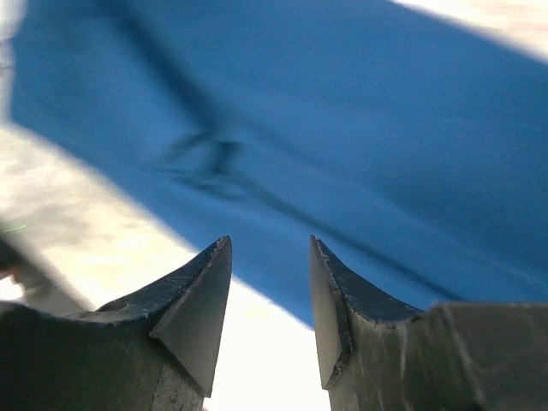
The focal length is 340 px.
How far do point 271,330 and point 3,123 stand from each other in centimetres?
36.3

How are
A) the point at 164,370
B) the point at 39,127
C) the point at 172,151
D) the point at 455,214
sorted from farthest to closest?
the point at 39,127 > the point at 172,151 > the point at 455,214 > the point at 164,370

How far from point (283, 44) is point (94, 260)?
1.081 ft

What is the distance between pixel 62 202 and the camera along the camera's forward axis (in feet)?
1.21

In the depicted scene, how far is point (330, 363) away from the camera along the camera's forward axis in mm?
82

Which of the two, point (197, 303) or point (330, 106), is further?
point (330, 106)

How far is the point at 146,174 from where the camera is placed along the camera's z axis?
0.27m

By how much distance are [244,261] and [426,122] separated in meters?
0.16

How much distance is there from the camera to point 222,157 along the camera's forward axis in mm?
239

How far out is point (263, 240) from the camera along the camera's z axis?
25.1 centimetres

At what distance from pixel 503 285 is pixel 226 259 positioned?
16.5 cm

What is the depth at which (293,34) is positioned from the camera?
18.8cm

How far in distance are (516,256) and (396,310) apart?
0.511 feet

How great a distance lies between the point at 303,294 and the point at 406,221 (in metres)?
0.10

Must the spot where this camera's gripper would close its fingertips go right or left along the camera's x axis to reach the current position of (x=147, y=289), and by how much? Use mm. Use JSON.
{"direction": "left", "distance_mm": 30}

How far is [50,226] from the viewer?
40.1cm

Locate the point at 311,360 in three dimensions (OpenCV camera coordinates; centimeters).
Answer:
(2.6, 13.5, 28.8)

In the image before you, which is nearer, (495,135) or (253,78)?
(495,135)

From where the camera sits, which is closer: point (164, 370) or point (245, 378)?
point (164, 370)

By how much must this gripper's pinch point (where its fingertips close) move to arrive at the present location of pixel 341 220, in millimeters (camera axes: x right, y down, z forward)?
(45, -8, 71)

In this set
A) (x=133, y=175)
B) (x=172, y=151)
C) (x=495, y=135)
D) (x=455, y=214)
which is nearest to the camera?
(x=495, y=135)

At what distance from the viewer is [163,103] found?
0.739 ft

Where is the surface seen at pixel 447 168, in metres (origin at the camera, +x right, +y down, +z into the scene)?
(0.090, -0.019, 0.180)

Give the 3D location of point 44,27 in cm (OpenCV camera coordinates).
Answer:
(-19.1, -14.2, 26.9)

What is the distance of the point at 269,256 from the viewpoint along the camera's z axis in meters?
0.25

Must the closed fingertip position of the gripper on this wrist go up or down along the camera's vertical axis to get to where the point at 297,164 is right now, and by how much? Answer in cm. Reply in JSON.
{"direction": "up", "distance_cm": 4.3}

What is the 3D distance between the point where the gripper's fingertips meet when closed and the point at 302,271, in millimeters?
104
